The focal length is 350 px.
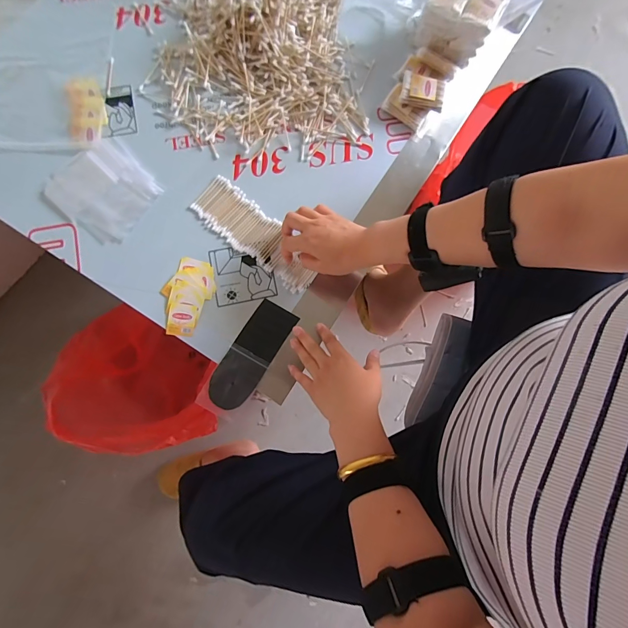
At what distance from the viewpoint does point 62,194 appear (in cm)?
55.1

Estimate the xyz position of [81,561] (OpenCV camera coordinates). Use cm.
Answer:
(-56.4, 60.0, 85.7)

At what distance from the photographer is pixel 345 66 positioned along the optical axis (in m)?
0.610

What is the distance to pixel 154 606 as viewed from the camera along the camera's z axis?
0.843 metres

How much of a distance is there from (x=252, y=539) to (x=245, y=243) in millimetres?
399

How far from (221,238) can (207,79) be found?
28.1 cm

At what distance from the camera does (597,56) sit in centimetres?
124.4

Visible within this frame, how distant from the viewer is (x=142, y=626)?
84.4 centimetres

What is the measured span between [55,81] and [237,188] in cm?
36.2

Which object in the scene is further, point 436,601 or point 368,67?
point 368,67

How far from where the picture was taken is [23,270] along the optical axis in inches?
39.32

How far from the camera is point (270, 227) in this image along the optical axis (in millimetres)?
557

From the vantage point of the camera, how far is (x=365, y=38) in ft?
2.224

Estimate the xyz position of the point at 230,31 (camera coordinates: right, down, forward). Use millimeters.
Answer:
(-136, -462, 578)

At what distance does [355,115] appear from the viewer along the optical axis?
0.595 metres

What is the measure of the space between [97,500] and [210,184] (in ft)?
2.836

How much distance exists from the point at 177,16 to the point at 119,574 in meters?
1.193

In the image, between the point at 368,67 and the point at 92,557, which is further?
the point at 92,557

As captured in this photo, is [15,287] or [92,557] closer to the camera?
[92,557]

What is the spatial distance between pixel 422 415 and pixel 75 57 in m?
0.820

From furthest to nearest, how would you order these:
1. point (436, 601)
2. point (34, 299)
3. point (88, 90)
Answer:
point (34, 299), point (88, 90), point (436, 601)

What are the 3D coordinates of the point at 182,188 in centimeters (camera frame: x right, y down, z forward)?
(-20.9, -19.9, 56.2)

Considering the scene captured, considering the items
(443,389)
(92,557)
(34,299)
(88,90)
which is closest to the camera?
(443,389)
